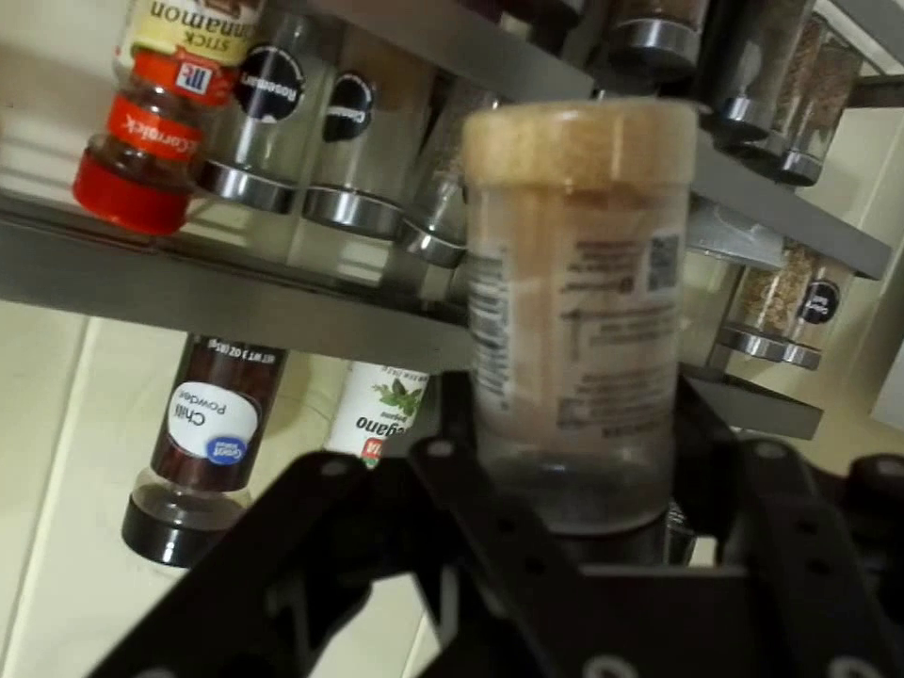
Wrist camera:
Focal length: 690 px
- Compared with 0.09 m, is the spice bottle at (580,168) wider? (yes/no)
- no
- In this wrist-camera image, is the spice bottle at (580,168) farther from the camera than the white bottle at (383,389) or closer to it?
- closer
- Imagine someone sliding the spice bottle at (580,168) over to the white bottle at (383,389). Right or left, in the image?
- left
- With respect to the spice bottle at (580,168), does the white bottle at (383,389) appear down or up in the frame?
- down
